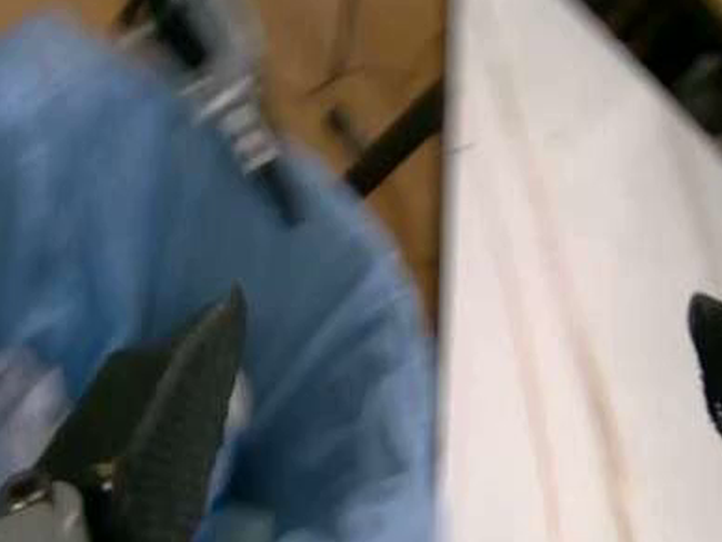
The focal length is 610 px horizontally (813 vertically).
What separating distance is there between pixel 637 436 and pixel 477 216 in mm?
224

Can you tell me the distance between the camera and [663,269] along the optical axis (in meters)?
0.779

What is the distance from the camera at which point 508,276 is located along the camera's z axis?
576 mm

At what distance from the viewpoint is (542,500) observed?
443 millimetres

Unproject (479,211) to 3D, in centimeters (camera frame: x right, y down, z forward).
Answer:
(12.2, -4.6, 60.5)

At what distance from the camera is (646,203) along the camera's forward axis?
86.3 centimetres

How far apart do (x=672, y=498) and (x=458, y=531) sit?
0.270 metres

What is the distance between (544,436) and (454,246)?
0.153 m

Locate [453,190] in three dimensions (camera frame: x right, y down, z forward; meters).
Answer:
(0.094, -0.060, 0.595)

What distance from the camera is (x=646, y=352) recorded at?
25.28 inches

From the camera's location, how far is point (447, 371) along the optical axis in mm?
461

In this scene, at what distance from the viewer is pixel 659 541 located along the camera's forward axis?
0.490m

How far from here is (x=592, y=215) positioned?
29.36 inches

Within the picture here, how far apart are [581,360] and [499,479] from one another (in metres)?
0.183

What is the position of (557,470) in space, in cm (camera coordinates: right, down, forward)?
(16.1, 12.1, 46.9)

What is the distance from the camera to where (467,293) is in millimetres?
528
